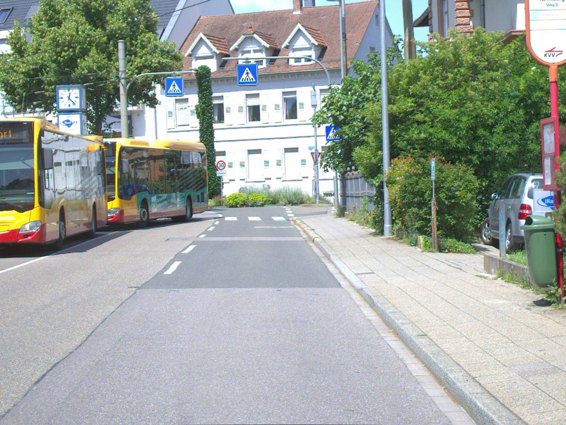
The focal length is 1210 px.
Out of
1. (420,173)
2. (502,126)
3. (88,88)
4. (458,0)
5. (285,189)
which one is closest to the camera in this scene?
(420,173)

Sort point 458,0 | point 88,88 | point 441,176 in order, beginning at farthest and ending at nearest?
point 88,88, point 458,0, point 441,176

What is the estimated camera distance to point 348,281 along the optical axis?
1860 centimetres

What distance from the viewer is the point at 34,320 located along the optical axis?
1360 centimetres

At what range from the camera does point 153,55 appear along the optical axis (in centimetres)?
5737

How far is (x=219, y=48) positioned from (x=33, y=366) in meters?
70.7

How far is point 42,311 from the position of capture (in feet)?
47.5

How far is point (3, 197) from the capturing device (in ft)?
84.8

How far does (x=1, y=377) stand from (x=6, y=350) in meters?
1.68

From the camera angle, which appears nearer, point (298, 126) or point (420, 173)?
point (420, 173)

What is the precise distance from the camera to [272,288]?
17496 mm

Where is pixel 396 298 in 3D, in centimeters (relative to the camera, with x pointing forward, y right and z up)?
(1483, 139, -104)

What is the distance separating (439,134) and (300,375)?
18497mm

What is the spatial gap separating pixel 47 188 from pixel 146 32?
33147 millimetres

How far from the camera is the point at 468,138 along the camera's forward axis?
90.2 ft

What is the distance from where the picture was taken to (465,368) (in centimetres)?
934

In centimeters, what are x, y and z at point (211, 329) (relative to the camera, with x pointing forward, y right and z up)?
(1249, -74, -120)

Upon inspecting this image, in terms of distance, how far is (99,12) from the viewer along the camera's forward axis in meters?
58.5

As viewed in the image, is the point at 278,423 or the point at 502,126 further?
the point at 502,126

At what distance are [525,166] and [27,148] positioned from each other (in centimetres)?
1117

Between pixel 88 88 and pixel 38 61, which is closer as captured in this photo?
pixel 88 88

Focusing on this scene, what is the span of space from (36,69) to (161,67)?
5.83 metres

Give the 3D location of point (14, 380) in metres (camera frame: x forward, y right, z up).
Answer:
(9.44, -2.09, -1.30)
